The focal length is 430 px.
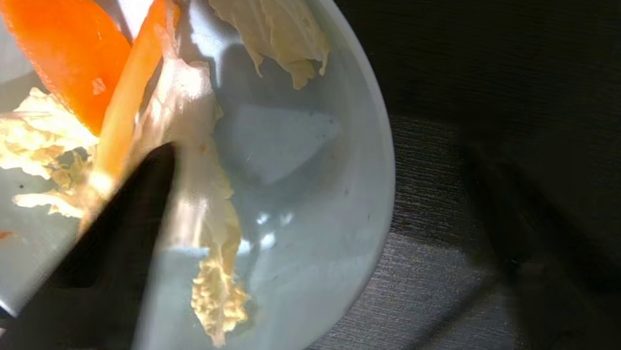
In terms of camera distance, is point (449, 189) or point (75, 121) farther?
point (449, 189)

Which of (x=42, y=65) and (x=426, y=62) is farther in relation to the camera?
(x=426, y=62)

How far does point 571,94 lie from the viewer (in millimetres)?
118

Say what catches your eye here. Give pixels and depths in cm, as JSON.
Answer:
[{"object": "light-blue dish", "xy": [295, 213], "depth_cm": 13.0}]

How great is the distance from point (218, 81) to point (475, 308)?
11.4cm

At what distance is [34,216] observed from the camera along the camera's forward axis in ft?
0.375

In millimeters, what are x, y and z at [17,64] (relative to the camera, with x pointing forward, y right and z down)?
(102, -72, -27)

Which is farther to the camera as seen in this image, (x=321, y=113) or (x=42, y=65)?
(x=321, y=113)

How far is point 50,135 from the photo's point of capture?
0.108 meters

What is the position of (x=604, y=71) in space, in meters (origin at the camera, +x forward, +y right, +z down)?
(0.115, 0.077, -0.027)

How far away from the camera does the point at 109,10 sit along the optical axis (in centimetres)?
10.8

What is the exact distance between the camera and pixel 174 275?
0.124 m

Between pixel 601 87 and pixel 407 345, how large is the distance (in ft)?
0.346

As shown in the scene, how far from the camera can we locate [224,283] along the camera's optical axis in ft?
0.393

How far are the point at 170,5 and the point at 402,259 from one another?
0.104m

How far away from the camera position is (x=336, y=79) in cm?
11.5

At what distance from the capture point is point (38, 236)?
11.4 cm

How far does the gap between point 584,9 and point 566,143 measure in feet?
0.117
